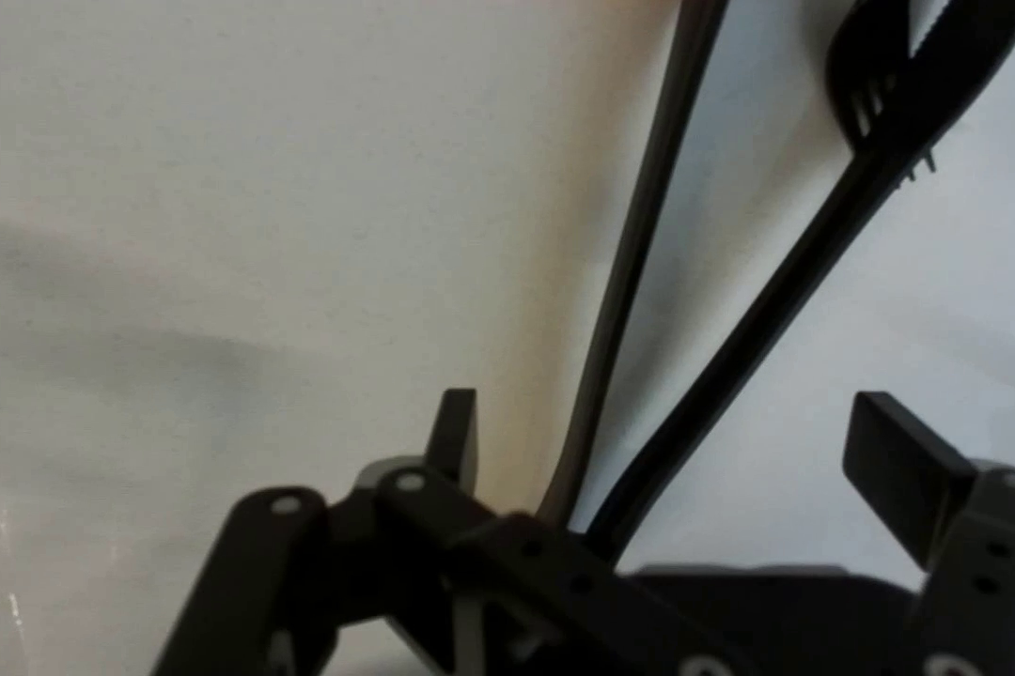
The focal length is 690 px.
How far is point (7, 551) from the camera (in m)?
0.182
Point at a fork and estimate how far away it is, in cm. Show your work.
Pixel: (871, 40)
Edges: (826, 74), (900, 76)
Span in pixels = sqrt((900 - 826)^2 + (76 - 74)^2) = 74 px
Physical span ≈ 1.9 cm
Depth = focal length * physical span / span in pixels = 690 * 1.9 / 74 = 17.7 cm
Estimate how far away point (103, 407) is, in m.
0.173
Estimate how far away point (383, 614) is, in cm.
11.8
